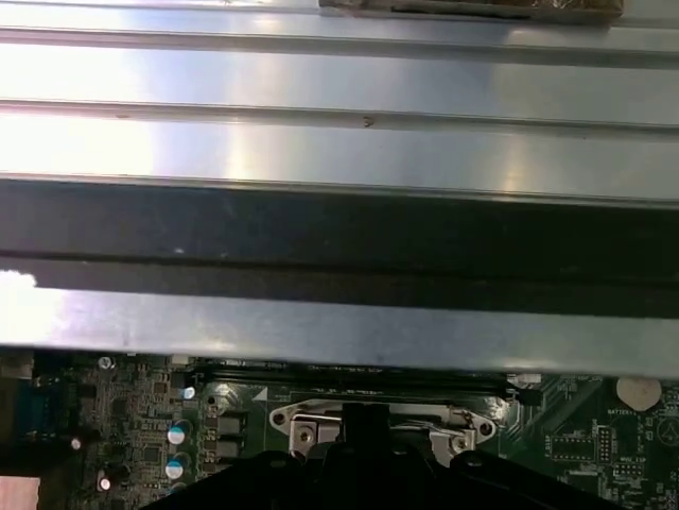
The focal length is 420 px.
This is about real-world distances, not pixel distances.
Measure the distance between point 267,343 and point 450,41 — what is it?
230 mm

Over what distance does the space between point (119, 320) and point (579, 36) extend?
10.60 inches

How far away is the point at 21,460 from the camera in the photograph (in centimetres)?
17.4

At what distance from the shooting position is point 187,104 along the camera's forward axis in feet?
0.74

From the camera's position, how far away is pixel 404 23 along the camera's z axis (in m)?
0.23

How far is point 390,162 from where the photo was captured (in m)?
0.23

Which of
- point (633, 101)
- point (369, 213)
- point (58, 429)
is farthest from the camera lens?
point (633, 101)

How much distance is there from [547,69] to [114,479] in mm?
299

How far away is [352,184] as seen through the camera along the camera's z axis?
0.23 meters

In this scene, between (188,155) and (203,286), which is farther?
(188,155)

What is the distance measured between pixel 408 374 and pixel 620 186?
0.15 meters

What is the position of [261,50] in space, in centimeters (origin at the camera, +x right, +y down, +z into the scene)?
(-4.1, -11.3, 22.7)

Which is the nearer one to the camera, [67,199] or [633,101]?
[67,199]

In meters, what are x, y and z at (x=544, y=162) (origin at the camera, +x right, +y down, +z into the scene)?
(0.111, -0.052, 0.223)

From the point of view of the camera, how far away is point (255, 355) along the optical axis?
0.05 m

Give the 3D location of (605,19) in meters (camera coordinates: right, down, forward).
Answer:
(0.143, -0.128, 0.222)

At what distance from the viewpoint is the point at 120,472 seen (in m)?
0.19

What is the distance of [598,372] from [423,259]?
0.078 ft

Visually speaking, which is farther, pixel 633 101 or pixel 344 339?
pixel 633 101

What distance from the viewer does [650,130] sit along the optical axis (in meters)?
0.22

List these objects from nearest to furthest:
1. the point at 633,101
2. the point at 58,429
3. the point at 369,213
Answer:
the point at 369,213
the point at 58,429
the point at 633,101

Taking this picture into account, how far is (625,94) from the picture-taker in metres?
0.22
